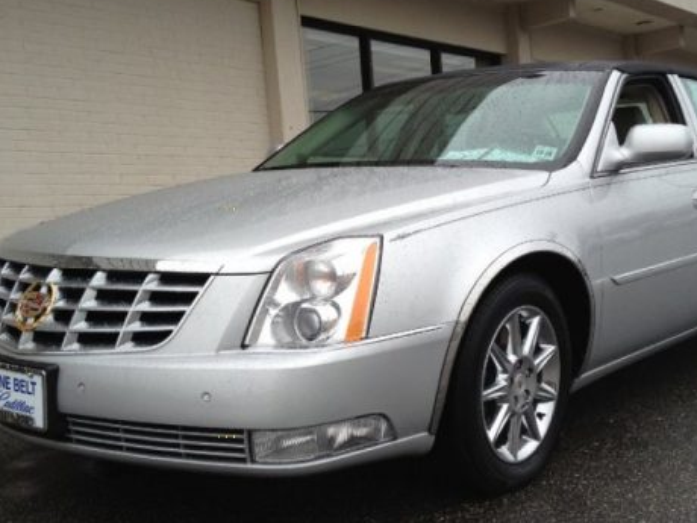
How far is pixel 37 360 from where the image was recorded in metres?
2.32

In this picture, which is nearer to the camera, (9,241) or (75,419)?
(75,419)

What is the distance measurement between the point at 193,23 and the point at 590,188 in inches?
204

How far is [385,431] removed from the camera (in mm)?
2201

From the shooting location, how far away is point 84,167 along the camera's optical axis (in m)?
6.49

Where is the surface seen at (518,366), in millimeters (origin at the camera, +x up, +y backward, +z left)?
(-343, -2613, -559)

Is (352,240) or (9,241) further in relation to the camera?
(9,241)

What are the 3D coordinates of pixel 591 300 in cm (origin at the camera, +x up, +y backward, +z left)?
(-14, -285, -87)

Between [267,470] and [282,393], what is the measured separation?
220 millimetres

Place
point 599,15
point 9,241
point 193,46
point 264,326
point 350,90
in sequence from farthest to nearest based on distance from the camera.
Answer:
point 599,15 → point 350,90 → point 193,46 → point 9,241 → point 264,326

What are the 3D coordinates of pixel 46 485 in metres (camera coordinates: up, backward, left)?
(-0.82, -3.01, 1.10)

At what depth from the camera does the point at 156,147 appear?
6938mm

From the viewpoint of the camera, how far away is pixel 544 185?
9.08 feet

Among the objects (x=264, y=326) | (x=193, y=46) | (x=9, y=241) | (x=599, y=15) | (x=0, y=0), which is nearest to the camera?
(x=264, y=326)

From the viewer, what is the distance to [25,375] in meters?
2.32

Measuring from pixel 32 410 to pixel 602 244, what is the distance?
1.96m

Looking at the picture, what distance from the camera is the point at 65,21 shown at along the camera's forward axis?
6403 millimetres

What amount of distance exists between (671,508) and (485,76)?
6.59 feet

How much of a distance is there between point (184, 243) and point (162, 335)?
27 cm

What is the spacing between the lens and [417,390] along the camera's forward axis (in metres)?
2.23

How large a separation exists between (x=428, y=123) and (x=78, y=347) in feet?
5.79

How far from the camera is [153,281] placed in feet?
7.25

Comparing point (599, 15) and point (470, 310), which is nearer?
point (470, 310)
